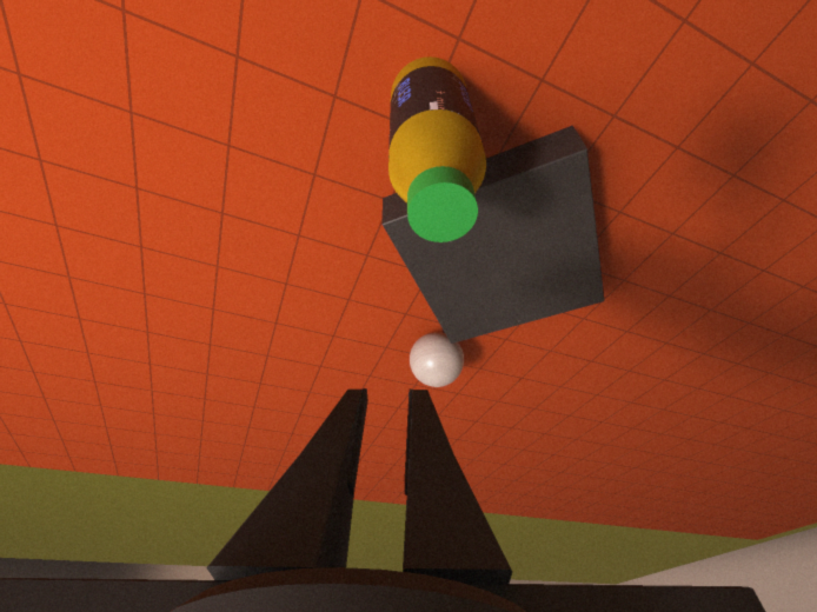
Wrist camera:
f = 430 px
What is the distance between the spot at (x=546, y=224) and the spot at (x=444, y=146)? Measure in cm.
About 13cm
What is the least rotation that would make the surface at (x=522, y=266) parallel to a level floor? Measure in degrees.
About 0°
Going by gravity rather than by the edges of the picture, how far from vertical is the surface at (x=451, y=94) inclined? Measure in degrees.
About 0°
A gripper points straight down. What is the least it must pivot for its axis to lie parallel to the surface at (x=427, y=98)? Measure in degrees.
About 0°
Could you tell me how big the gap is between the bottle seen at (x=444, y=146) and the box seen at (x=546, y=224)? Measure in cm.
About 3cm
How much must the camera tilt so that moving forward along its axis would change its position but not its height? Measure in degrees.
About 43°
